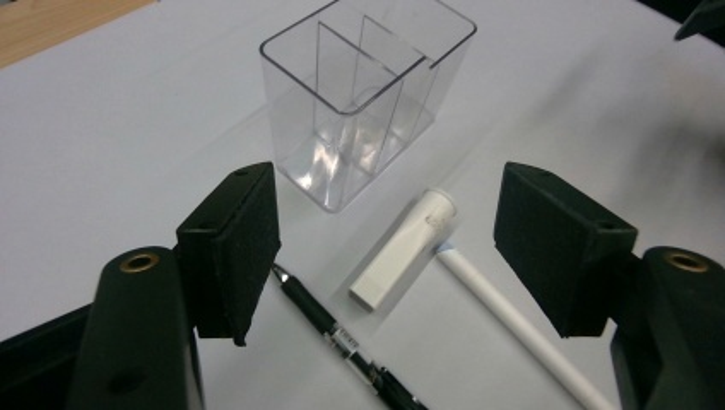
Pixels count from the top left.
### Please compute the straight-line distance between the point at column 142, row 202 and the point at column 689, row 313. [millimeters] Reply in plain English.
Roughly 270 millimeters.

### the depth at the point at column 394, row 287 (millimeters)? Reply in plain English.
Estimated at 236 millimeters.

### Quick one: depth of the point at column 142, row 202 (millimeters)? Reply in plain English.
Roughly 243 millimeters from the viewpoint.

### Which one is deeper in the image, the point at column 537, row 147 or the point at column 62, row 275? Reply in plain English.
The point at column 537, row 147 is the farther one.

### Determine whether the point at column 43, row 202 or the point at column 165, row 28 is closer to the camera. Reply in plain English.
That would be the point at column 43, row 202.

### So how far away from us is the point at column 689, row 313 in this picture (millimeters)? Reply in plain English.
Around 56 millimeters.

### Report the point-to-point distance between the point at column 165, row 28 and the point at column 537, row 147. [millimeters] Reply in plain English.
Roughly 331 millimeters in a straight line.

